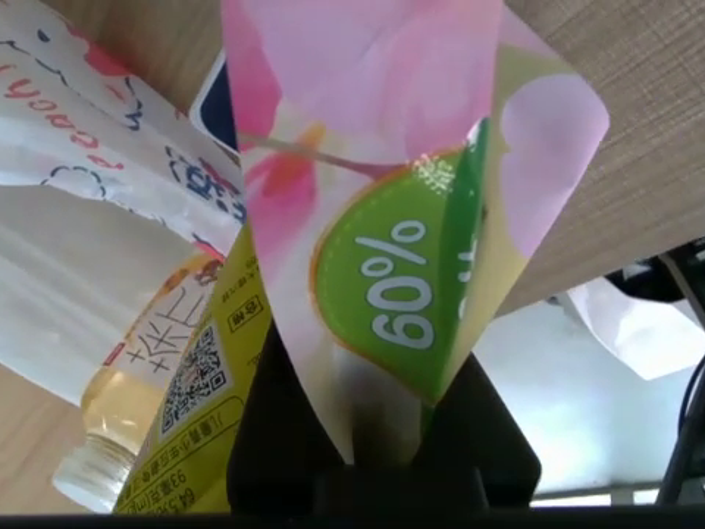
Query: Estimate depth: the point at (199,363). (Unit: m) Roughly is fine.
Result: 0.11 metres
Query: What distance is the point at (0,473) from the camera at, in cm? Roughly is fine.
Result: 55 centimetres
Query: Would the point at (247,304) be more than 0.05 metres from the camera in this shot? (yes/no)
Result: yes
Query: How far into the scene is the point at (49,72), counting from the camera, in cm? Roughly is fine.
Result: 20 centimetres
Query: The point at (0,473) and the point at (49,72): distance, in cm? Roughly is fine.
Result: 58 centimetres
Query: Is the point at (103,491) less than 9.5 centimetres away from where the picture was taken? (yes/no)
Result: no
